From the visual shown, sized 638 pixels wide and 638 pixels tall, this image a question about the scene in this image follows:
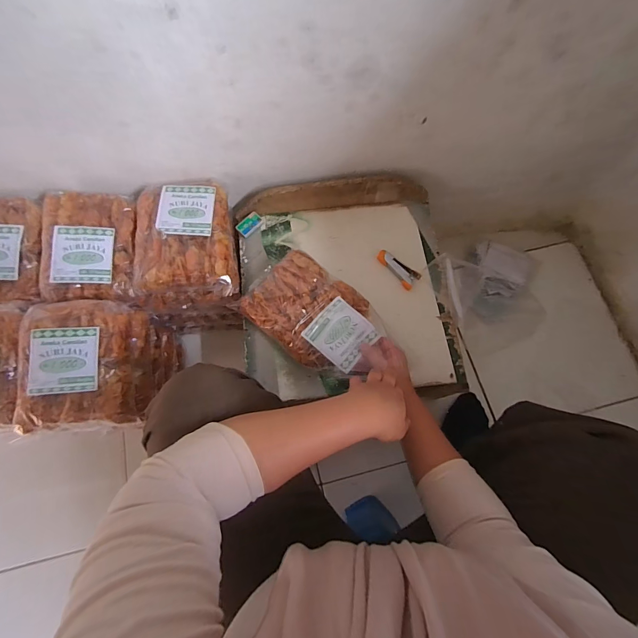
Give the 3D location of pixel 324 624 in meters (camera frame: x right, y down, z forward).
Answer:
(0.004, 0.195, 0.222)

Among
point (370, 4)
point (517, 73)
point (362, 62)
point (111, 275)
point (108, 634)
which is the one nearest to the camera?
point (108, 634)

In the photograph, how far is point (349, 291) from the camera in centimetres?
61.8

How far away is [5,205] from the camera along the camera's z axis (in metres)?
0.62

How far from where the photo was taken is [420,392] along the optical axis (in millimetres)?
647

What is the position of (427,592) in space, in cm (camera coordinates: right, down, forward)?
(7.5, 18.9, 24.0)

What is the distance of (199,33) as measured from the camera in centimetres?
42.6

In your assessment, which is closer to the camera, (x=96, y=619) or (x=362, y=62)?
(x=96, y=619)

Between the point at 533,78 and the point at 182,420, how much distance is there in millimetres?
684

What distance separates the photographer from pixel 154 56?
0.45 m

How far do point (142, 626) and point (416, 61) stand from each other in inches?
25.52

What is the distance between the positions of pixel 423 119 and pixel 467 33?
13.0cm

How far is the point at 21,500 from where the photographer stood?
33.31 inches

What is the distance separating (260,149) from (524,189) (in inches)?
23.82

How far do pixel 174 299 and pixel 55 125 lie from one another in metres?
0.31

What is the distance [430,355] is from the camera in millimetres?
642

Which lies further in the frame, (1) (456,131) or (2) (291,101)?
(1) (456,131)

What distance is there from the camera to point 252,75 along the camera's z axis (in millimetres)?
482

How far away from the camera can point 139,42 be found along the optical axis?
0.43m

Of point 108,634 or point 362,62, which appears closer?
point 108,634

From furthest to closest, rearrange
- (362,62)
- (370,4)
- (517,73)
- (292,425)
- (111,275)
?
1. (111,275)
2. (517,73)
3. (362,62)
4. (370,4)
5. (292,425)

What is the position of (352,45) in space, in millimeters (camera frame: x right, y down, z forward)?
(44, -354, 450)

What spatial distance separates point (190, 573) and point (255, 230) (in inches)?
23.11
